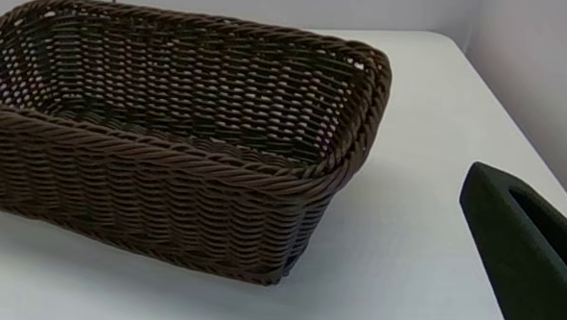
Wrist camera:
**What's the camera's distance to the surface at (38, 25)? Report lengths in centimetres. Roughly is fine.**
~48 cm

**Guess how far the surface at (385, 298) is from the lens. Report lengths in centimetres. Roughly is fine.**
~38 cm

**Guess how far the surface at (156, 299) is from the lens. Report lengths in centimetres. Roughly is fine.**
~36 cm

**Give the depth of the surface at (310, 213) relative to the camera. Report lengths in centimetres. Roughly is fine.**
~34 cm

**From where the camera is, is the surface at (34, 56) the more distant one compared to the surface at (361, 29)? Answer yes or no.**
No

**Tell me how far into the scene the surface at (484, 312) sits, measured from the camera. Report lengths in centimetres. Roughly is fine.**
~38 cm

